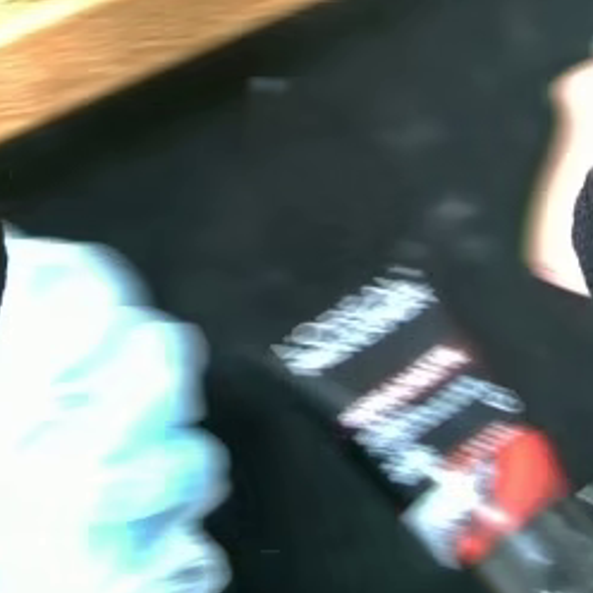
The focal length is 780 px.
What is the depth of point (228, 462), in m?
0.270
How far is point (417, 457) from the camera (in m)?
0.244
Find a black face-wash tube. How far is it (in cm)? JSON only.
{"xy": [381, 369], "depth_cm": 26.5}
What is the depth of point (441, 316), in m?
0.275
